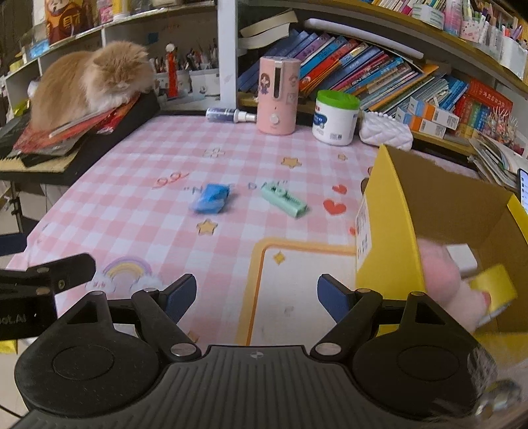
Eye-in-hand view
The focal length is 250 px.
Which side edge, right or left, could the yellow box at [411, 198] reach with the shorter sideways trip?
right
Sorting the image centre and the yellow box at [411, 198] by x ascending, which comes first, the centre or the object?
the centre
